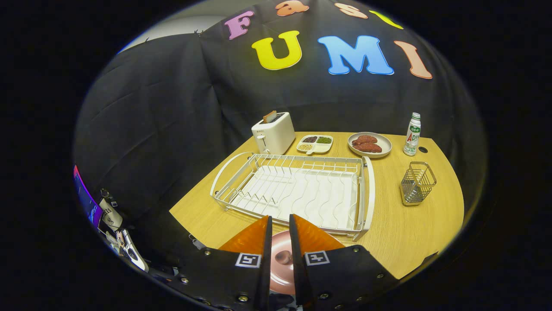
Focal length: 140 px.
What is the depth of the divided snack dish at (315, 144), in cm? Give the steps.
Actual size ≈ 16.3 cm
Opposite edges: (297, 144), (332, 144)
Size in the image = 332 - 297 = 35 px
Distance = focal length · actual size / size in the image = 140 · 16.3 / 35 = 65.2 cm
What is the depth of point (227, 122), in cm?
101.1
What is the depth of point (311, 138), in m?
0.69
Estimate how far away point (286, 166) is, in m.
0.54
